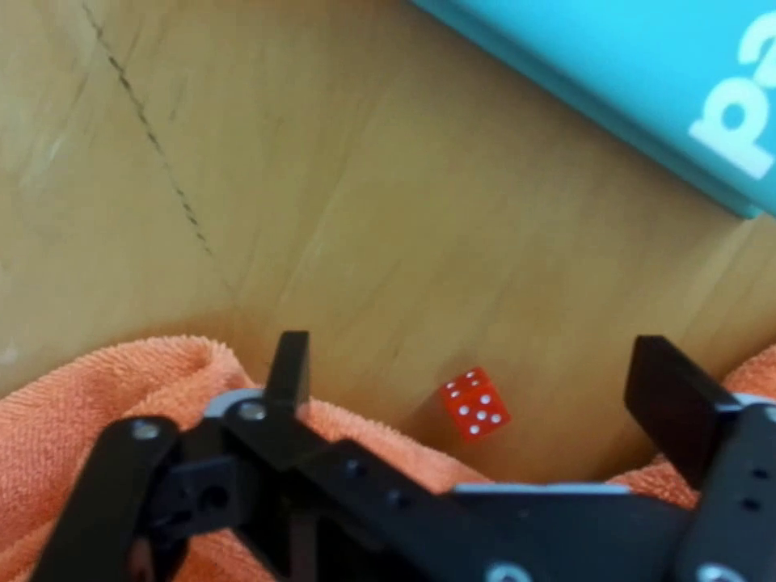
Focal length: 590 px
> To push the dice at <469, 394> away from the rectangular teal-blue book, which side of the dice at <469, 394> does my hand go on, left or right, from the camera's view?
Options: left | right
right
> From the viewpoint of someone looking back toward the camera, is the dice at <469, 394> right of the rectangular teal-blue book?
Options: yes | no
yes
